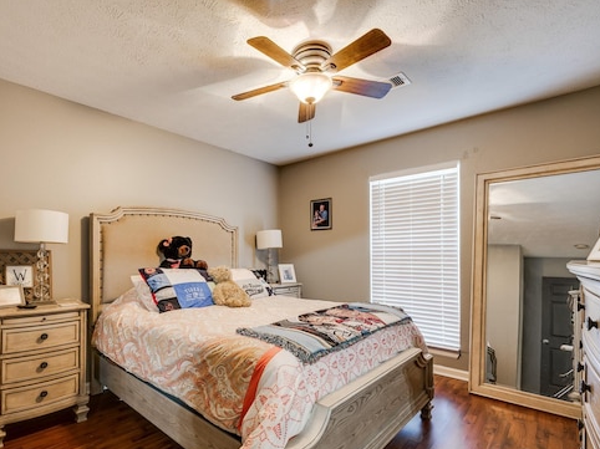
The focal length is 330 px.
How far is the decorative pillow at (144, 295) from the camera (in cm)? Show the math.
Endpoints: (135, 274), (152, 312)
Actual size: about 32.9 cm
Size in pixels = sqrt((152 - 135)^2 + (312 - 274)^2) = 42 px
Depth = focal length * actual size / size in pixels = 330 * 32.9 / 42 = 258.5 cm
